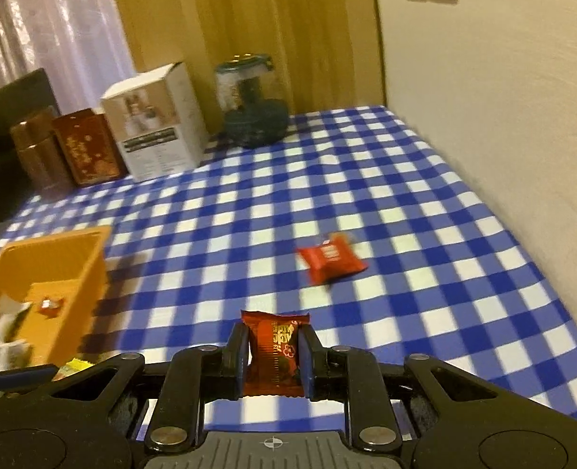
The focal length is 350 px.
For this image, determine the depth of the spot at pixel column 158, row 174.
63.9 centimetres
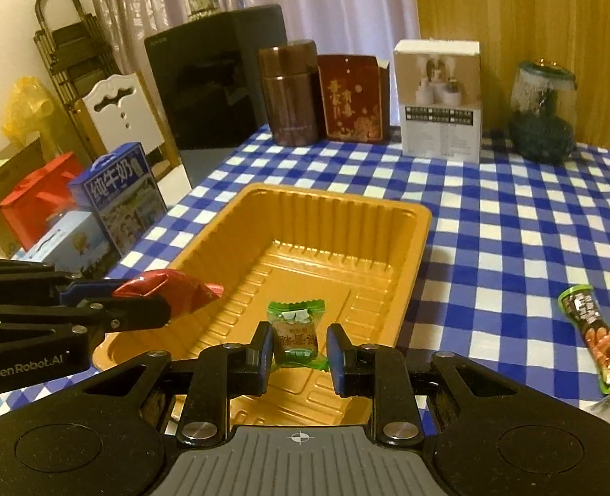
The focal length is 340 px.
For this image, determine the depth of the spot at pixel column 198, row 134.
94.6 centimetres
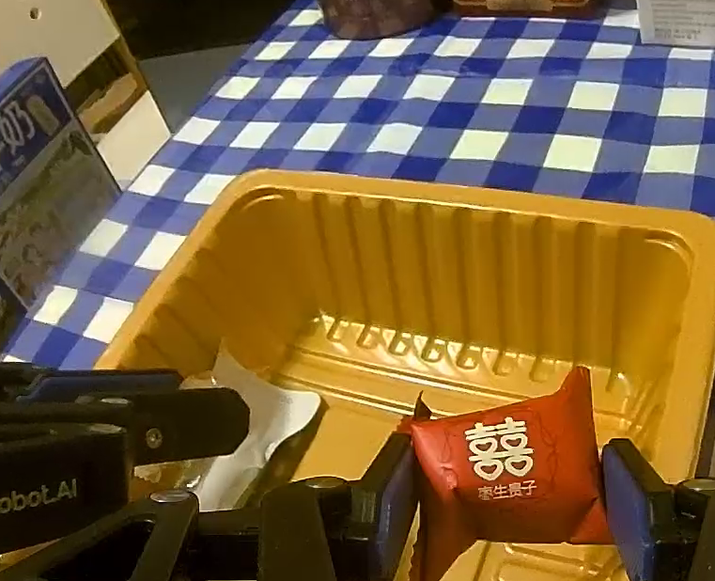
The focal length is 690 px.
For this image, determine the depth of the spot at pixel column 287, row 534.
8.5 centimetres
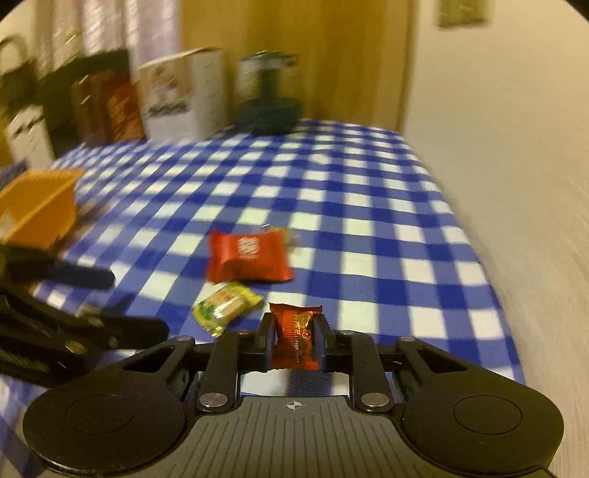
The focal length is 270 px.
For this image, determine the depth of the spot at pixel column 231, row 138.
49.4 centimetres
